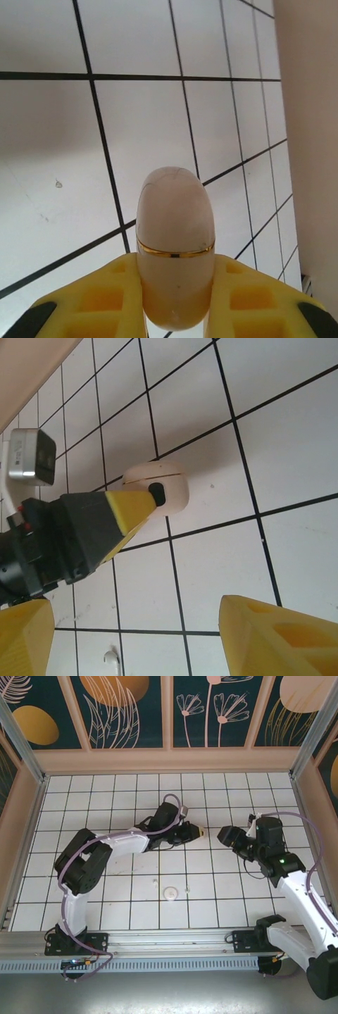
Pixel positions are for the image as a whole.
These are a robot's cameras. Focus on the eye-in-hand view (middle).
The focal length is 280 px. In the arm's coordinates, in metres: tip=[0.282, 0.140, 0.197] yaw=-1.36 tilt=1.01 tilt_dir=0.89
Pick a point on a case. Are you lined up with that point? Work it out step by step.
Case: at (167, 487)
Going straight down, the gripper lands at: (301, 592)
Offset right in the picture ≈ -0.056 m
Offset up in the picture ≈ 0.081 m
Picture right, in the arm's axes = (cos(yaw), sin(yaw)) = (cos(-1.36), sin(-1.36)) = (0.209, -0.978)
Picture up, in the arm's axes = (-sin(yaw), cos(yaw)) = (0.978, 0.209)
Move = offset right · picture right + offset up · picture up = -0.056 · (0.209, -0.978) + 0.081 · (0.978, 0.209) = (0.068, 0.072) m
Target = tip + move = (0.282, 0.140) + (0.068, 0.072) = (0.350, 0.212) m
Distance to move = √(0.068² + 0.072²) = 0.099 m
Lined up (within 0.02 m)? 0.099 ≥ 0.02, so no
